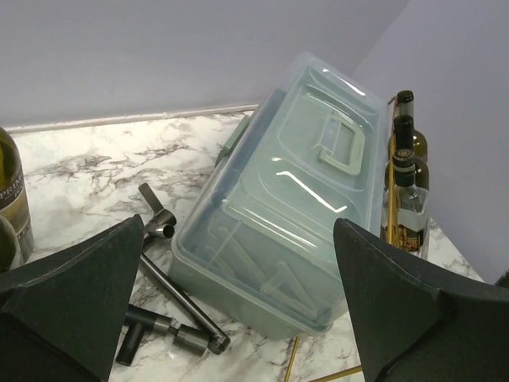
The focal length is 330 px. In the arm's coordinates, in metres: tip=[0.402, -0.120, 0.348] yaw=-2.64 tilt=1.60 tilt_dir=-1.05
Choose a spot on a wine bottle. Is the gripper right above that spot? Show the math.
Wine bottle: pixel (1, 251)
Spot straight below the gripper: (136, 376)
Gap right in the image ~ -0.127 m
Gap up in the image ~ 0.031 m
Image right, in the arm's axes = (cos(yaw), sin(yaw)) = (cos(-2.64), sin(-2.64)) = (-0.877, -0.481)
Image up, in the arm's axes = (-sin(yaw), cos(yaw)) = (0.481, -0.877)
Move = gap right * image right + gap up * image up = -0.127 * (-0.877, -0.481) + 0.031 * (0.481, -0.877) = (0.126, 0.034) m
Goal = tip + move = (0.402, -0.120) + (0.126, 0.034) = (0.528, -0.086) m
Length of the move = sqrt(0.126**2 + 0.034**2) = 0.131 m
Lined up (within 0.02 m)? 0.131 >= 0.02, so no
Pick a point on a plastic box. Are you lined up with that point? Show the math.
Plastic box: pixel (301, 165)
Spot straight below the gripper: (136, 376)
Gap right in the image ~ 0.115 m
Gap up in the image ~ 0.187 m
Image right, in the arm's axes = (cos(yaw), sin(yaw)) = (cos(-2.64), sin(-2.64)) = (-0.877, -0.481)
Image up, in the arm's axes = (-sin(yaw), cos(yaw)) = (0.481, -0.877)
Move = gap right * image right + gap up * image up = 0.115 * (-0.877, -0.481) + 0.187 * (0.481, -0.877) = (-0.011, -0.219) m
Goal = tip + move = (0.402, -0.120) + (-0.011, -0.219) = (0.391, -0.339) m
Length of the move = sqrt((-0.011)**2 + (-0.219)**2) = 0.219 m
Lined up (within 0.02 m)? 0.219 >= 0.02, so no
